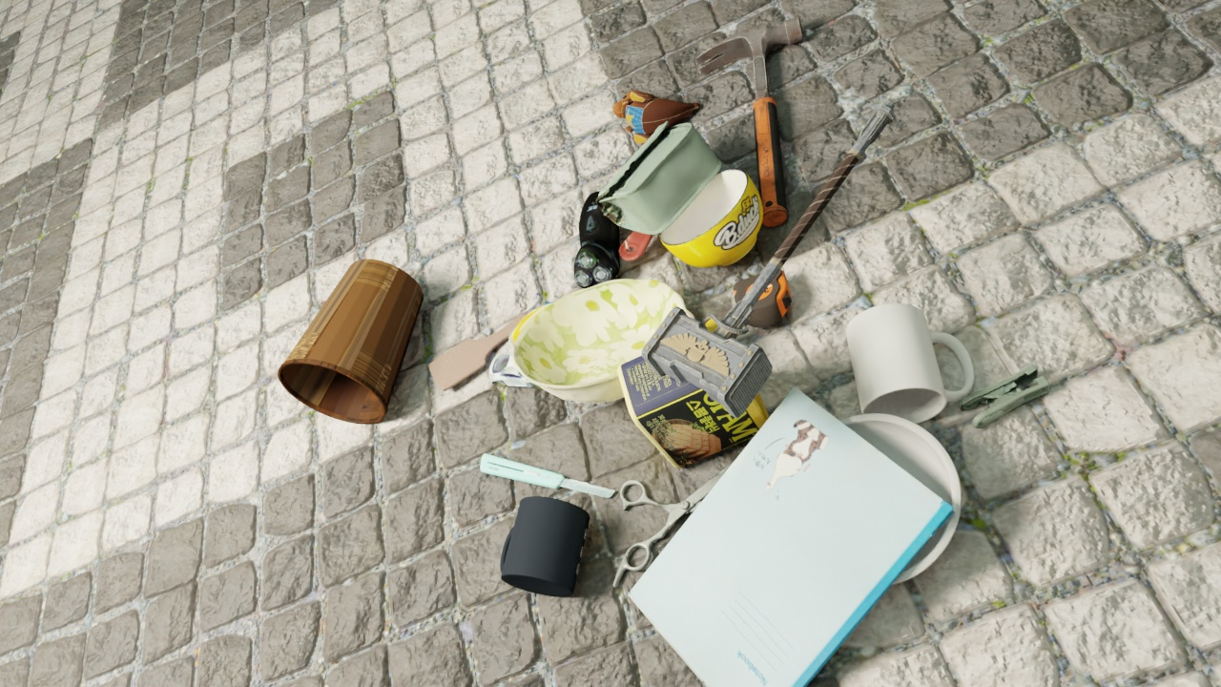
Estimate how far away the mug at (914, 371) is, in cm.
81.1
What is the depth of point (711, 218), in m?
0.933
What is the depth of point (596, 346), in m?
0.902
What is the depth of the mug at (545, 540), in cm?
86.2
